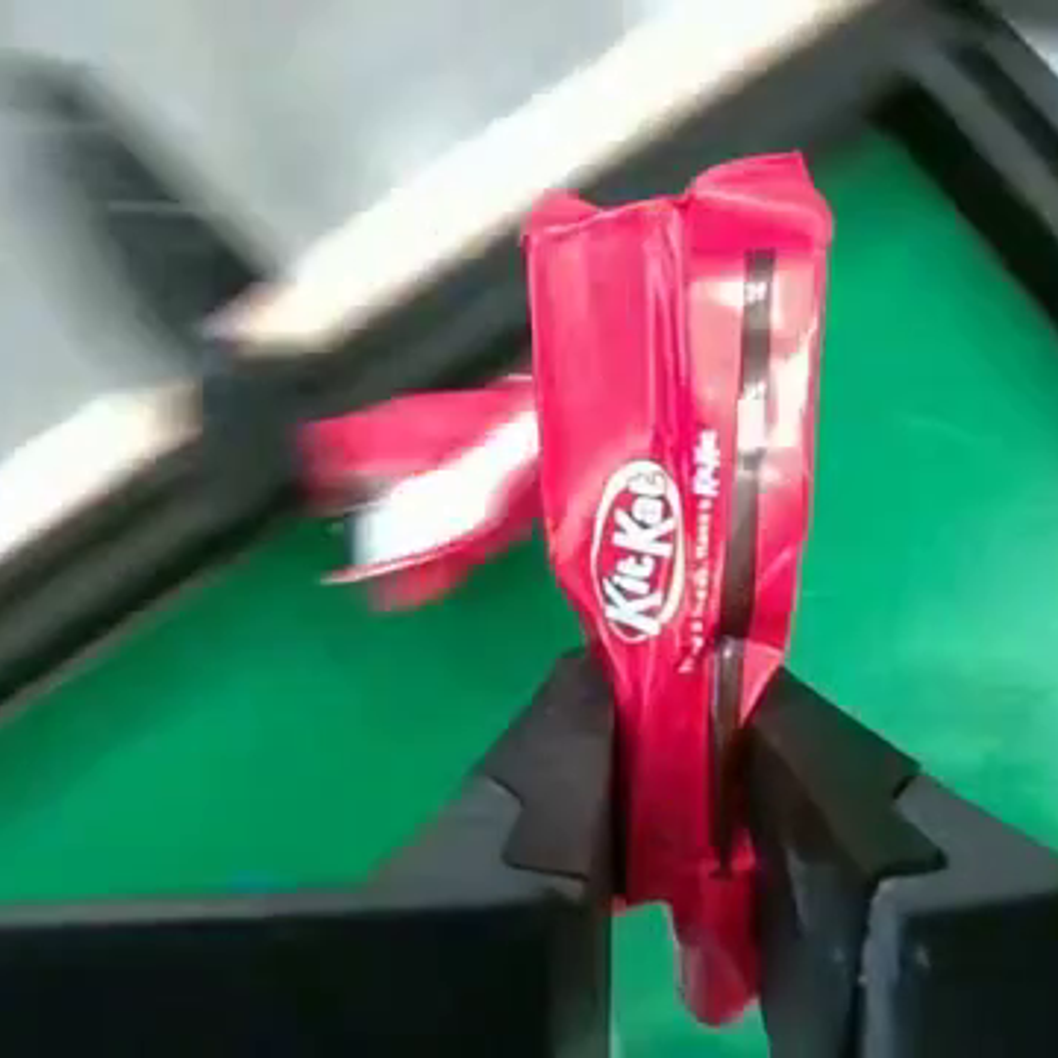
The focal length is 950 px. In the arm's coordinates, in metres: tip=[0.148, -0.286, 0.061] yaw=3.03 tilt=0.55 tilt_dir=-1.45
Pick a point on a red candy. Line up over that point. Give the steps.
Red candy: pixel (689, 559)
Spot straight below the gripper: (706, 695)
Error right in the picture ≈ 0.002 m
Error up in the picture ≈ 0.011 m
Picture right, in the arm's axes = (cos(yaw), sin(yaw)) = (cos(3.03), sin(3.03)) = (-0.994, 0.111)
Picture up, in the arm's axes = (-sin(yaw), cos(yaw)) = (-0.111, -0.994)
Move = error right × picture right + error up × picture up = 0.002 × (-0.994, 0.111) + 0.011 × (-0.111, -0.994) = (-0.003, -0.011) m
New position = tip + move = (0.148, -0.286) + (-0.003, -0.011) = (0.145, -0.297) m
Length of the move = √((-0.003)² + (-0.011)²) = 0.011 m
Lined up already (within 0.02 m)? 0.011 < 0.02, so yes
